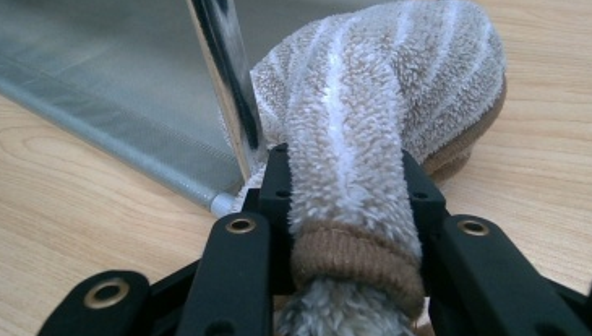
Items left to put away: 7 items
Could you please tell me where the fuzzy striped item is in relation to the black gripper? The fuzzy striped item is between the jaws of the black gripper.
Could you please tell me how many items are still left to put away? 7 items
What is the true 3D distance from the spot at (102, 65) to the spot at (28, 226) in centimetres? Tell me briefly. As the crow flies, the spot at (102, 65) to the spot at (28, 226) is 12.7 cm.
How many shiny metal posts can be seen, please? One
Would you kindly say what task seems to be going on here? Picking up or placing a slipper
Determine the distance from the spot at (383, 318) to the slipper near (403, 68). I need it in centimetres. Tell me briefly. The straight-line distance between the spot at (383, 318) and the slipper near (403, 68) is 7.3 cm.
